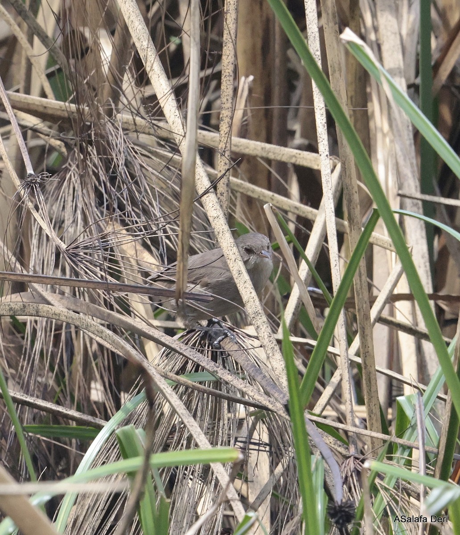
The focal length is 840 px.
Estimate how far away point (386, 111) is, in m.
0.78
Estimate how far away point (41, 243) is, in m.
0.69
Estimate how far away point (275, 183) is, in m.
0.85
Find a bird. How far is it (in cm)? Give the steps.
Pixel: (219, 279)
Edges: (166, 308), (272, 250)
Span in pixels = √((272 - 166)² + (308 - 250)²) = 121 px
Physical span ≈ 10.5 cm
Depth = focal length × physical span / span in pixels = 840 × 10.5 / 121 = 72.9 cm
